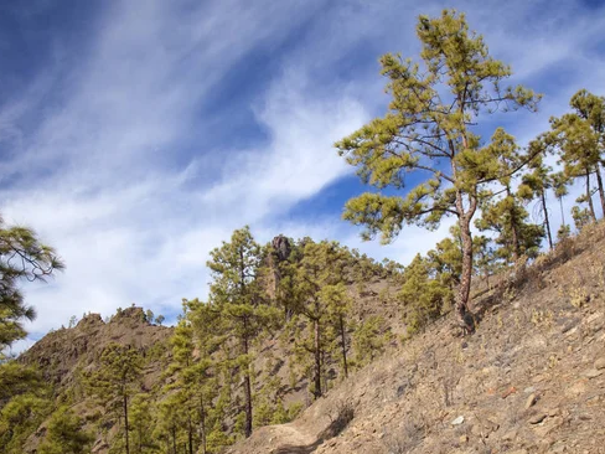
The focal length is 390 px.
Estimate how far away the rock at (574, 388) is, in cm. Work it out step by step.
Opposite edges: (565, 395), (587, 382)
Actual span ≈ 39.3 cm
Span in the image = √((587 − 565)² + (395 − 382)²) = 26 px
Depth = focal length × actual span / span in the image = 390 × 39.3 / 26 = 589.5 cm
